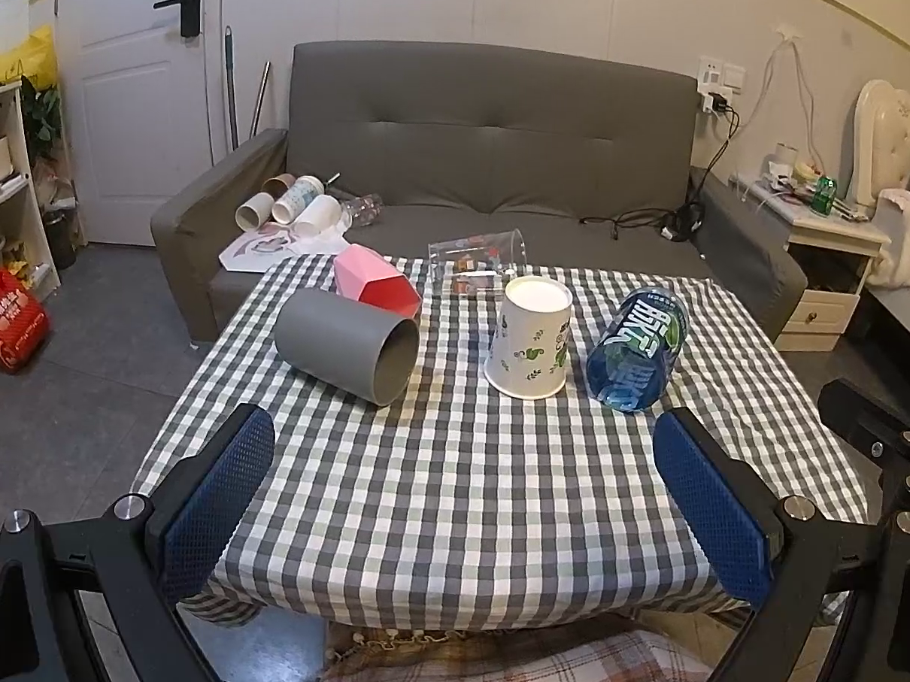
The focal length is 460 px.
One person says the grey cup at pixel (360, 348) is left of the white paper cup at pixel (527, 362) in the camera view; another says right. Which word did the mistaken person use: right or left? right
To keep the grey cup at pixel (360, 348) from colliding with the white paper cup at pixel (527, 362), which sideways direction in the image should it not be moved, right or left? right
